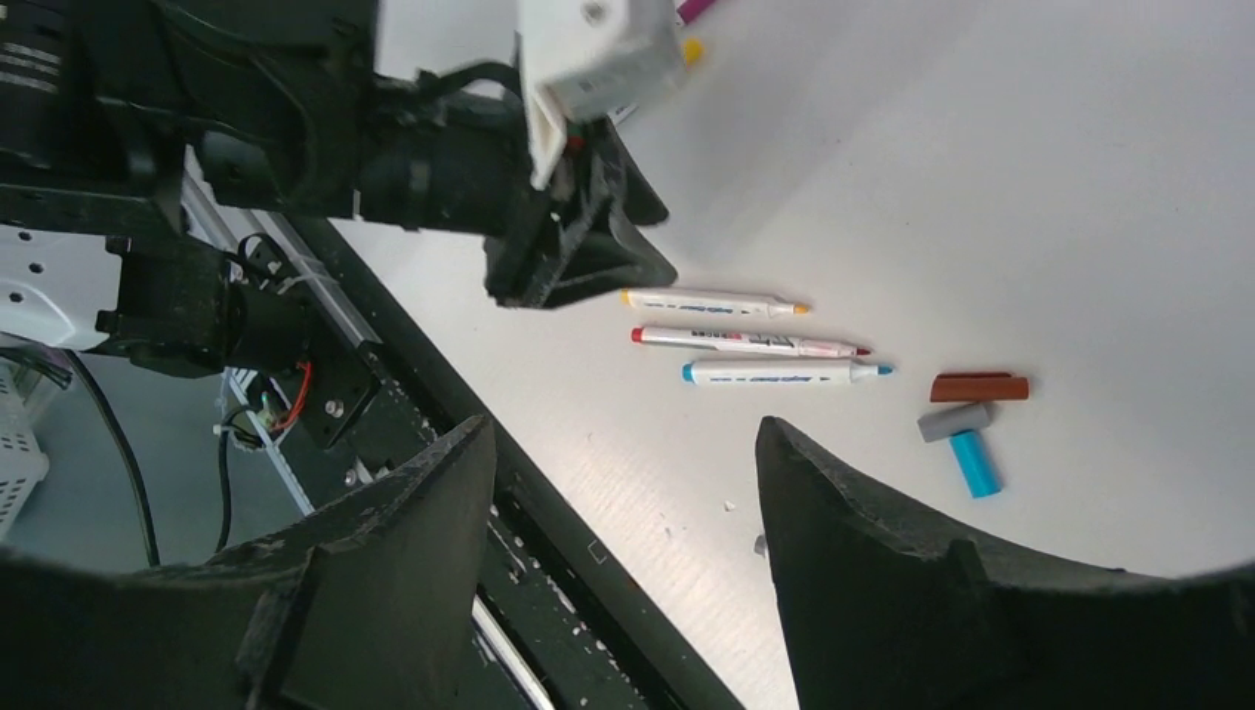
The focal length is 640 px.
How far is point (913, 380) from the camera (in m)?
0.32
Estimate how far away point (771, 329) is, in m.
0.36
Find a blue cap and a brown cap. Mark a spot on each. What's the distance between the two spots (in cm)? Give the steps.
Blue cap: pixel (965, 443), depth ≈ 30.0 cm
Brown cap: pixel (956, 385), depth ≈ 30.6 cm
Offset in the image plane ≈ 2.7 cm
Depth offset = 30.6 − 30.0 = 0.6 cm
Total distance = √(offset in the image plane² + depth offset²) = √(2.7² + 0.6²) = 2.8 cm
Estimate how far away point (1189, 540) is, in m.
0.27
